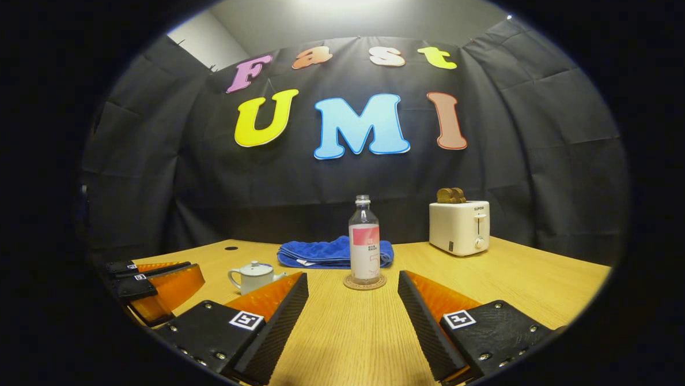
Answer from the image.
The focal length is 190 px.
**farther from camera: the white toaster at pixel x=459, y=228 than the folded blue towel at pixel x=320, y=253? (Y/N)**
N

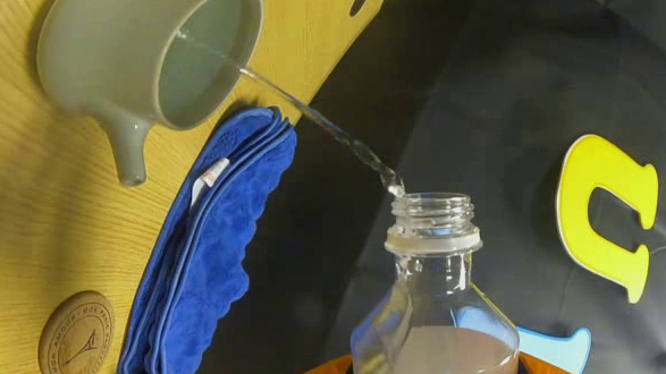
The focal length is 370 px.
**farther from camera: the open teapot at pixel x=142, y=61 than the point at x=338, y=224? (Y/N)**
N

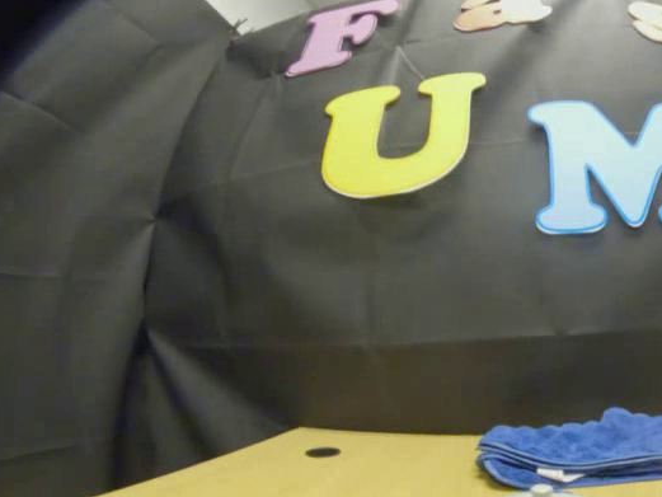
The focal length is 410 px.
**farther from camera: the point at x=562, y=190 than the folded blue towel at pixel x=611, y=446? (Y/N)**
Y

